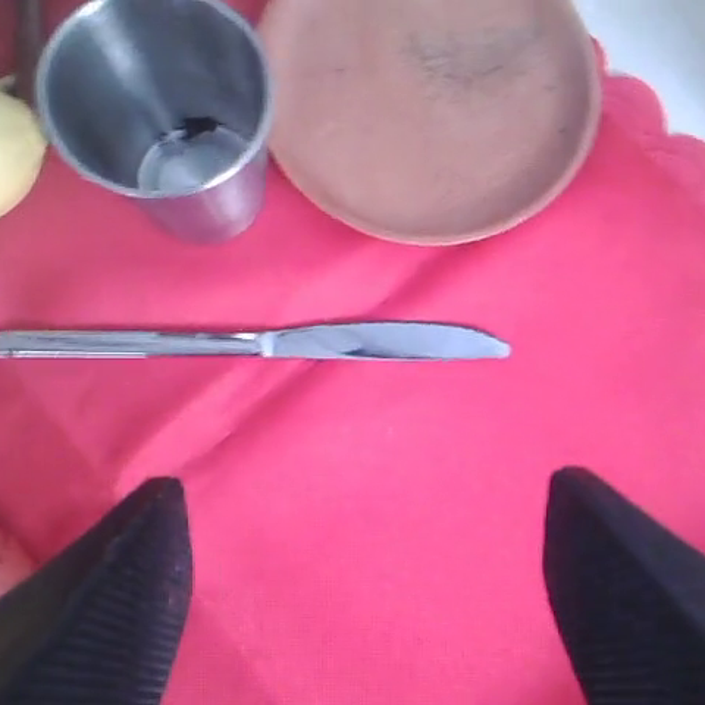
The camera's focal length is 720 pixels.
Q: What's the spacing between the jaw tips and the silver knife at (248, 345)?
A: 19.2 cm.
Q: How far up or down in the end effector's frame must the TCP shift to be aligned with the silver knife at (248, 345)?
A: 4.1 cm down.
